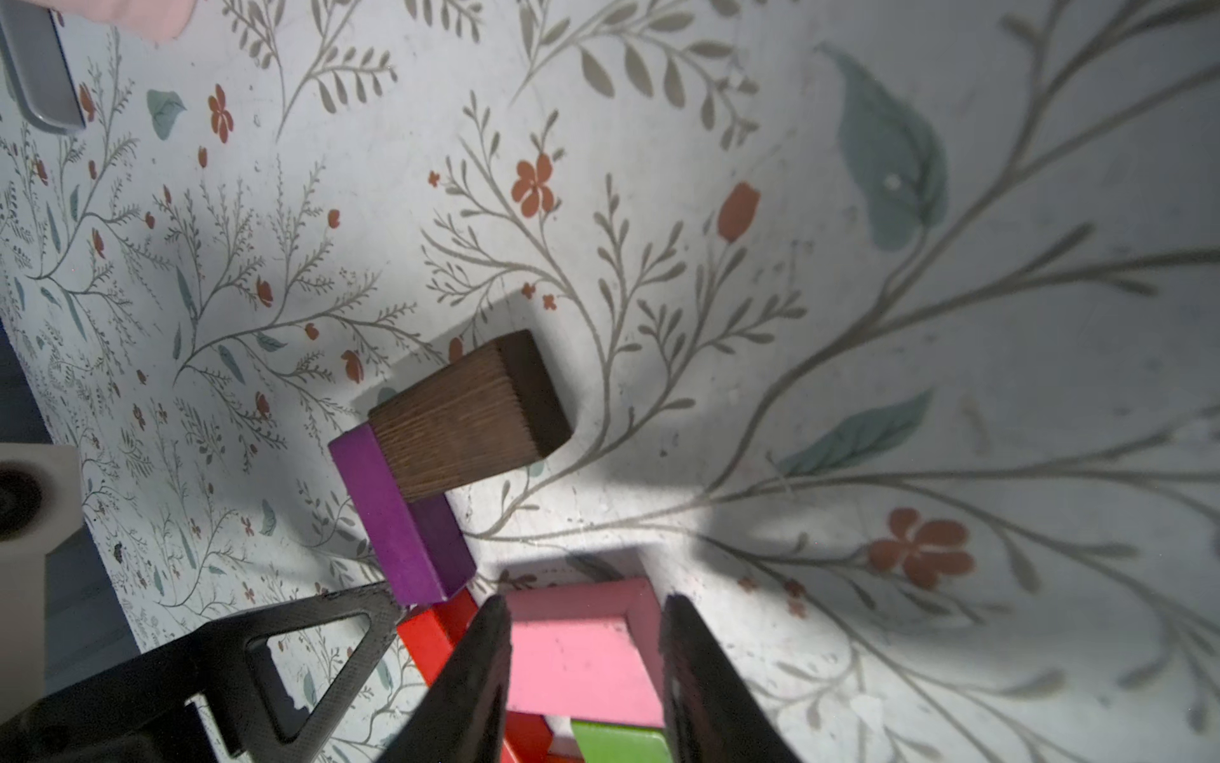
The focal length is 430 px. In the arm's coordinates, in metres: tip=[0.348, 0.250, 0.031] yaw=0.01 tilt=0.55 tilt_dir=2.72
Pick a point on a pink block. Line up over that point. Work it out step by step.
Pink block: at (586, 631)
Spot straight below the gripper: (611, 593)
Gap right in the picture ≈ -0.003 m
Gap up in the picture ≈ -0.008 m
Picture right, in the arm's axes = (cos(yaw), sin(yaw)) = (cos(0.01), sin(0.01)) = (1.000, 0.010)
Picture up, in the arm's axes = (-sin(yaw), cos(yaw)) = (-0.010, 1.000)
Move = gap right × picture right + gap up × picture up = -0.003 × (1.000, 0.010) + (-0.008) × (-0.010, 1.000) = (-0.003, -0.008) m
Target = tip + move = (0.348, 0.250) + (-0.003, -0.008) = (0.345, 0.242) m
Distance to move = √((-0.003)² + (-0.008)²) = 0.009 m
Lined up before moving (within 0.02 m)? 0.009 < 0.02, so yes
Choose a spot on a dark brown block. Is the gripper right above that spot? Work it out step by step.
Dark brown block: at (476, 422)
Spot straight below the gripper: (611, 593)
Gap right in the picture ≈ -0.035 m
Gap up in the picture ≈ 0.035 m
Picture right, in the arm's axes = (cos(yaw), sin(yaw)) = (cos(0.01), sin(0.01)) = (1.000, 0.010)
Picture up, in the arm's axes = (-sin(yaw), cos(yaw)) = (-0.010, 1.000)
Move = gap right × picture right + gap up × picture up = -0.035 × (1.000, 0.010) + 0.035 × (-0.010, 1.000) = (-0.035, 0.035) m
Target = tip + move = (0.348, 0.250) + (-0.035, 0.035) = (0.313, 0.285) m
Distance to move = √((-0.035)² + 0.035²) = 0.049 m
Lined up (within 0.02 m)? 0.049 ≥ 0.02, so no
